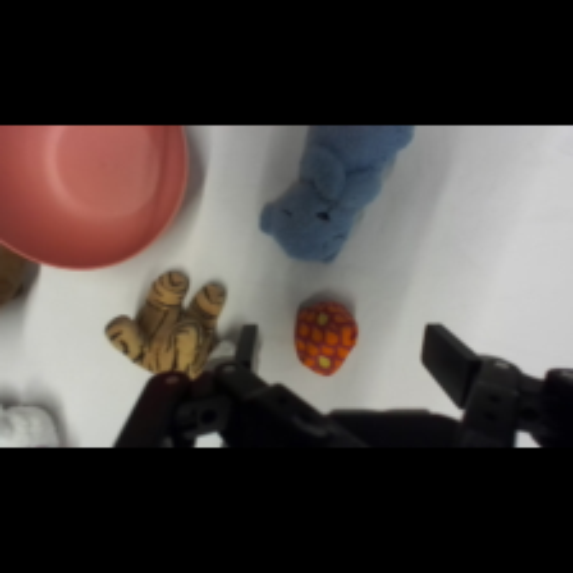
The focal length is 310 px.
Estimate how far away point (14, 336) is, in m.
0.32
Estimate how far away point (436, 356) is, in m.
0.14
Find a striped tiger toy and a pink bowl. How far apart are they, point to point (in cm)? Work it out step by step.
Striped tiger toy: at (164, 336), depth ~ 26.7 cm
Pink bowl: at (72, 195), depth ~ 28.9 cm
Offset in the image plane ~ 16.0 cm
Depth offset = 28.9 - 26.7 = 2.2 cm
Straight-line distance = sqrt(offset in the image plane**2 + depth offset**2) = sqrt(16.0**2 + 2.2**2) = 16.2 cm
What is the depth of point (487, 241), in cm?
31.6
